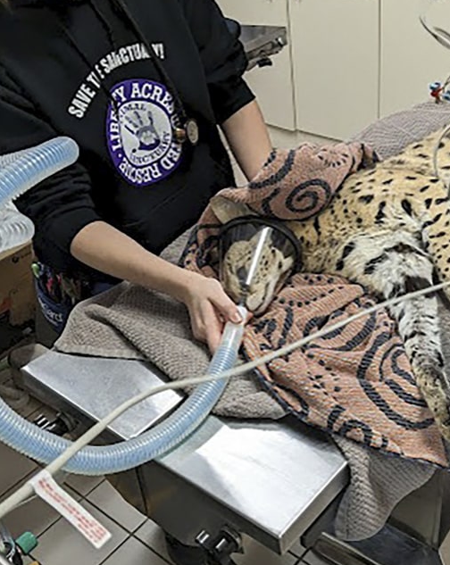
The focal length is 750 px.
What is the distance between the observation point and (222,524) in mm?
1044

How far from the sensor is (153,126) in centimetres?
140

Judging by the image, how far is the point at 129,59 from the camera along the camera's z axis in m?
1.38

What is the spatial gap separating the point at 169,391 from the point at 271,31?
5.43ft

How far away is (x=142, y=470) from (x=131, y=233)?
1.57 feet

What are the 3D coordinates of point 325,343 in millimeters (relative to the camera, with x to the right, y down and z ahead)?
(157, 95, 1171)

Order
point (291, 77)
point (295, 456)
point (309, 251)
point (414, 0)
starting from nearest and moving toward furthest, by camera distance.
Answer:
point (295, 456) → point (309, 251) → point (414, 0) → point (291, 77)

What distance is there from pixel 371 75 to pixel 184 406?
2548 mm

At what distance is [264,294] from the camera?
49.4 inches

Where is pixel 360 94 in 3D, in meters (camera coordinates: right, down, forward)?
(0.62, -0.86, 3.36)

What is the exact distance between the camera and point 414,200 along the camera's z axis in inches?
56.1

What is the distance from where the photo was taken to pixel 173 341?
3.92ft

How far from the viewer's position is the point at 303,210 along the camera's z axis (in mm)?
1374

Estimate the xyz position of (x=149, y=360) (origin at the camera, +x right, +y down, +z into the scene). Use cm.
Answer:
(-12, 12, 120)

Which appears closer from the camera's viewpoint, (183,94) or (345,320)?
(345,320)

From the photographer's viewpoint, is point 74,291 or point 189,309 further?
point 74,291

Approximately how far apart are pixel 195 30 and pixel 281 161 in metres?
0.42

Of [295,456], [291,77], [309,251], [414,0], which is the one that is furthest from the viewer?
[291,77]

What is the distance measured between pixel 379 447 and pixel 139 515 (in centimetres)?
120

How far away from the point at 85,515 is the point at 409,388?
554 mm

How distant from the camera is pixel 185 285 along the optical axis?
3.97 feet

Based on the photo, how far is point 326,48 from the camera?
3332mm

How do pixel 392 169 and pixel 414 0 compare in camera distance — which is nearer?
pixel 392 169
